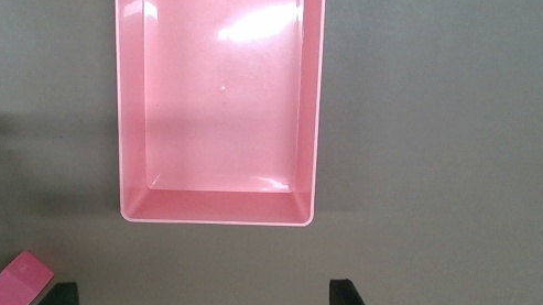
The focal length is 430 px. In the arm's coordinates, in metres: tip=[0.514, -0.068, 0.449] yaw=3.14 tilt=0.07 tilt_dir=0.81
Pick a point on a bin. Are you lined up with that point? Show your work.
Bin: at (130, 86)
Where the gripper would land: (237, 120)
Error right in the image ≈ -0.135 m
Error up in the image ≈ 0.054 m
Image right, in the arm's axes = (cos(yaw), sin(yaw)) = (cos(3.14), sin(3.14)) = (-1.000, 0.002)
Image up, in the arm's axes = (-sin(yaw), cos(yaw)) = (-0.002, -1.000)
Move = error right × image right + error up × image up = -0.135 × (-1.000, 0.002) + 0.054 × (-0.002, -1.000) = (0.135, -0.054) m
Goal = tip + move = (0.514, -0.068) + (0.135, -0.054) = (0.649, -0.122) m
Length of the move = √(0.135² + (-0.054)²) = 0.145 m
Lined up (within 0.02 m)? 0.145 ≥ 0.02, so no
